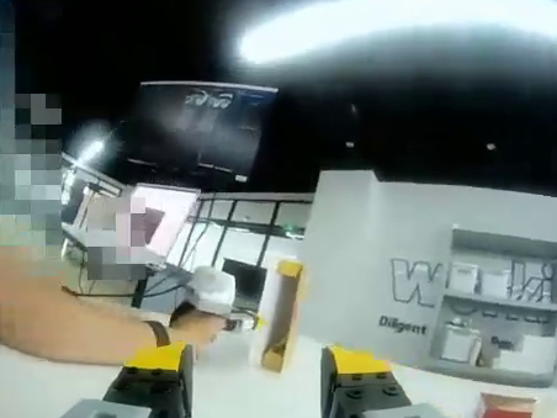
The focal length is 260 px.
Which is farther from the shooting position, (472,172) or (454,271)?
(472,172)

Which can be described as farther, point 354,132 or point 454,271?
point 354,132

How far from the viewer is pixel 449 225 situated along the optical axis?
2286mm

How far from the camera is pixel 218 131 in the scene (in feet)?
2.515

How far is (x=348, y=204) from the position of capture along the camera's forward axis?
9.838 ft

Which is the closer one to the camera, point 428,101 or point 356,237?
point 428,101

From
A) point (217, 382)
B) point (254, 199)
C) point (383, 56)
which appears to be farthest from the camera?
point (254, 199)

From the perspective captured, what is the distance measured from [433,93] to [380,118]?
0.657m

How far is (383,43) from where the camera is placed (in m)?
1.613

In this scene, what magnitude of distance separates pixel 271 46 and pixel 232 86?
1215mm

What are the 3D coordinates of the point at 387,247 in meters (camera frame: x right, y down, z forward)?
(1.167, 0.390, 2.553)

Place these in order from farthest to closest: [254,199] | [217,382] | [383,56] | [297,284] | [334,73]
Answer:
[254,199]
[334,73]
[383,56]
[297,284]
[217,382]

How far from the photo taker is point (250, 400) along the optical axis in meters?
0.277

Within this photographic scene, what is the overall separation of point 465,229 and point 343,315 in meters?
1.495

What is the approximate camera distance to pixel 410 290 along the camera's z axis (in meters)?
2.226

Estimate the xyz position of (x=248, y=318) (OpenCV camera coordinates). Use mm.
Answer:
(-55, 207, 454)

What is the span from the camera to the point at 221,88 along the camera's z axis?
825 millimetres

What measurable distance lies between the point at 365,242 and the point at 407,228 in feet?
1.623

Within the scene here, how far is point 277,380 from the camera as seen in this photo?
38.8cm

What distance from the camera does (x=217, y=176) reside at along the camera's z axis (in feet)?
2.397

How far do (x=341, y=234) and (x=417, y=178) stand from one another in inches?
44.83

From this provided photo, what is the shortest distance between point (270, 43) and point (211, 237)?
148.73 inches

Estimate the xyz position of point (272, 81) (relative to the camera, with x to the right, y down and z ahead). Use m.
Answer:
(-0.037, -1.302, 2.408)
